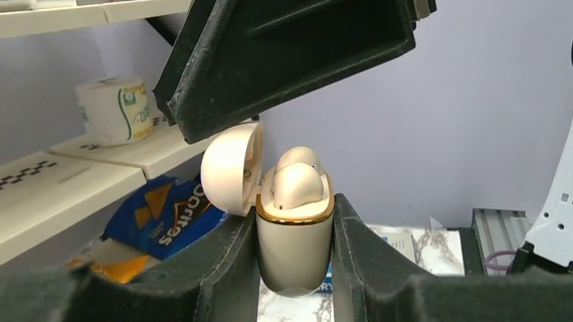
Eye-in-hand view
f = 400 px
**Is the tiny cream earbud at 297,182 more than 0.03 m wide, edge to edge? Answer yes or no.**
No

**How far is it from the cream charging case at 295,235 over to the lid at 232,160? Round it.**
Best guess: 0.03 m.

